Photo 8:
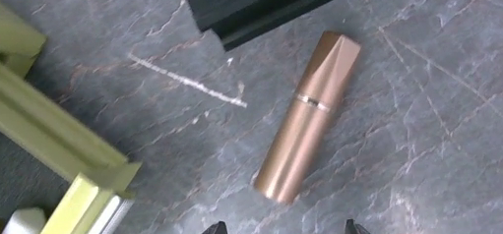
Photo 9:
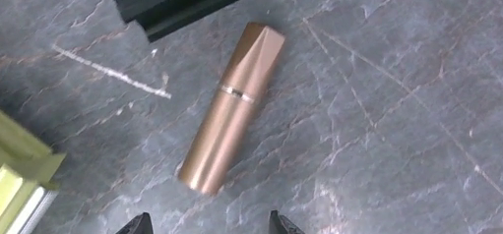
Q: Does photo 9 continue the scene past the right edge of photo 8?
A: Yes.
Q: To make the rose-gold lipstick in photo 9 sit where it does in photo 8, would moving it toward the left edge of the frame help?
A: No.
